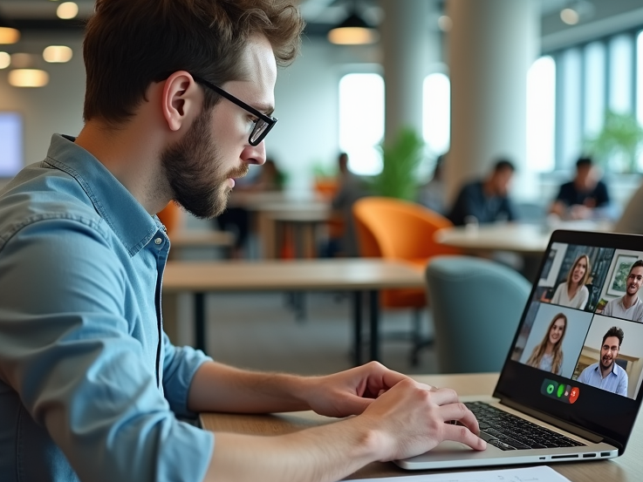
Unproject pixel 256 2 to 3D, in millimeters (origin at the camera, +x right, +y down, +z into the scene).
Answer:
(-80, -297, 1162)

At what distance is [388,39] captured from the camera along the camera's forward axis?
38.3ft

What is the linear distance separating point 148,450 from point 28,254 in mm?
235

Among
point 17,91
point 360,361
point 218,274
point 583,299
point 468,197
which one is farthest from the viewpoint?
point 17,91

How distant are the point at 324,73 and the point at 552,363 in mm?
15794

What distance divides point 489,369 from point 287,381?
1.22 m

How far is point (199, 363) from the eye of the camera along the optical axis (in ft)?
4.65

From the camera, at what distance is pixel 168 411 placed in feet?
2.91

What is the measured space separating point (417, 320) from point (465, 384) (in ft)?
13.9

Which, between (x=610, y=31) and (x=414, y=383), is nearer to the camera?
(x=414, y=383)

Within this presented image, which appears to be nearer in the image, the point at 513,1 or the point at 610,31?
the point at 513,1

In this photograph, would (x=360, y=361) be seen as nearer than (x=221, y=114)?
No

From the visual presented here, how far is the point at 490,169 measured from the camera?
7.70 metres

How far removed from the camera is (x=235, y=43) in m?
1.15

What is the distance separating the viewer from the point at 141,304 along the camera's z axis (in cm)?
113

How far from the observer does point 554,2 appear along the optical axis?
496 inches

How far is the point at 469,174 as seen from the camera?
7798 millimetres

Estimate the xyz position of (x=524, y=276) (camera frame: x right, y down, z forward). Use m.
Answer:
(1.08, 0.19, 5.02)

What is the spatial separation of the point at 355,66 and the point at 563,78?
185 inches

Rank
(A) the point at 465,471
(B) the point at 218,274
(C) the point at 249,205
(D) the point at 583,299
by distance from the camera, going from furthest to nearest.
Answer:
1. (C) the point at 249,205
2. (B) the point at 218,274
3. (D) the point at 583,299
4. (A) the point at 465,471

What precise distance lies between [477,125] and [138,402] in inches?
283

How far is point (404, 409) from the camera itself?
107 cm

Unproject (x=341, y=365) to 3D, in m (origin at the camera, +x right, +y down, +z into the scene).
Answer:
(0.12, 0.73, 5.48)
